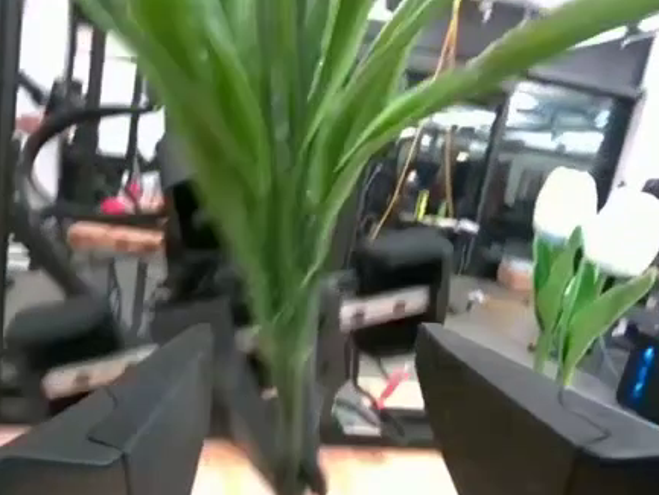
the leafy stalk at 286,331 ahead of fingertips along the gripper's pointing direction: 0.019 metres
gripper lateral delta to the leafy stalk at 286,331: 0.009 metres to the left
